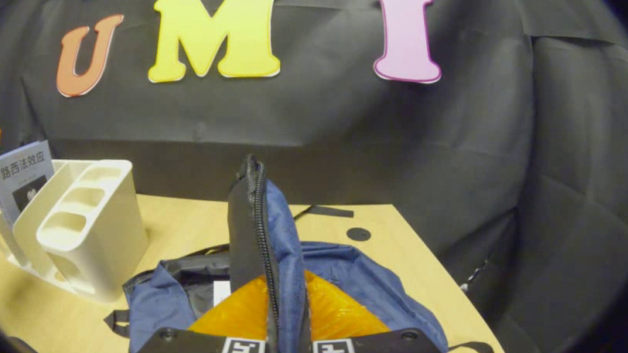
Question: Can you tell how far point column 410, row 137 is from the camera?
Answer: roughly 0.586 m

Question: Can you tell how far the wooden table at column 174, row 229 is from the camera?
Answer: roughly 0.484 m

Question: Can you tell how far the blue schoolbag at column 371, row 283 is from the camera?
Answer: roughly 0.339 m

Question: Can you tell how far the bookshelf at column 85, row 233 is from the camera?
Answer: roughly 0.206 m

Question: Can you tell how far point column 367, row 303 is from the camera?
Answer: roughly 0.300 m

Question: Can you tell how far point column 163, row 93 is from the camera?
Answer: roughly 0.533 m

